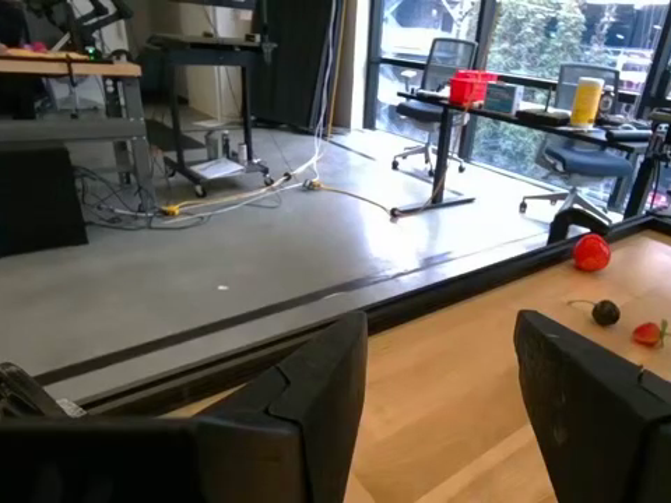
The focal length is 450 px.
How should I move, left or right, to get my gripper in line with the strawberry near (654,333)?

right

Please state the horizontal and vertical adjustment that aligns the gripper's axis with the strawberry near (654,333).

236 millimetres to the right / 161 millimetres down

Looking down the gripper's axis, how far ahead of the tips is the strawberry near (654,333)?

283 millimetres

